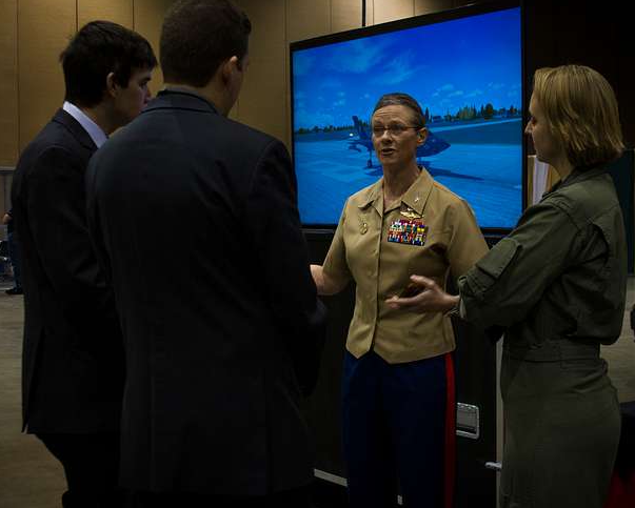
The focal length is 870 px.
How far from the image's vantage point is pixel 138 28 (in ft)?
37.7

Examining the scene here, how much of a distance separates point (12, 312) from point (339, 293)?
7.40 metres

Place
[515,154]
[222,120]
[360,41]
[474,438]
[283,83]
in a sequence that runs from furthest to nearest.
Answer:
[283,83], [360,41], [515,154], [474,438], [222,120]

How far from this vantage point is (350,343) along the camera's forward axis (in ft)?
8.51

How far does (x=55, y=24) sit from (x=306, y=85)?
21.5ft

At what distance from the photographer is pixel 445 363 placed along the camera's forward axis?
2491mm

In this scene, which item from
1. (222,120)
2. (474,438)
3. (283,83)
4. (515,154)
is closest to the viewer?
(222,120)

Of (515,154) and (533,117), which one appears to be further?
(515,154)

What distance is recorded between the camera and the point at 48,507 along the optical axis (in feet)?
12.3

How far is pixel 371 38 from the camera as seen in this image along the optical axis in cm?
514

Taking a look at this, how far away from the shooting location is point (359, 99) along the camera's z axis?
5.43 metres

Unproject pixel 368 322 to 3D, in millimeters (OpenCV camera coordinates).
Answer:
(148, 200, 2538)

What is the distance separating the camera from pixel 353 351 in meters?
2.56

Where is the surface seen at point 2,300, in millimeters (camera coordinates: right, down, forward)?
(-4001, 589, 11013)

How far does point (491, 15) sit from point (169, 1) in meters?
8.27

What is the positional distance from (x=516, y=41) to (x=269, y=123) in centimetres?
824

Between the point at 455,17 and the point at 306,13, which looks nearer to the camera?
the point at 455,17

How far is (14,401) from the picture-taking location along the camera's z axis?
5811 millimetres

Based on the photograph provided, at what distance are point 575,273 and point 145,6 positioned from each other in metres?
10.7

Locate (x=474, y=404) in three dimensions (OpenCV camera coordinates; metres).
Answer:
(0.56, 0.54, 3.12)

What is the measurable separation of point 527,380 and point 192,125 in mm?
907

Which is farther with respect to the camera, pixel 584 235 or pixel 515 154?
pixel 515 154

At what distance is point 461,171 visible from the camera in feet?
14.9
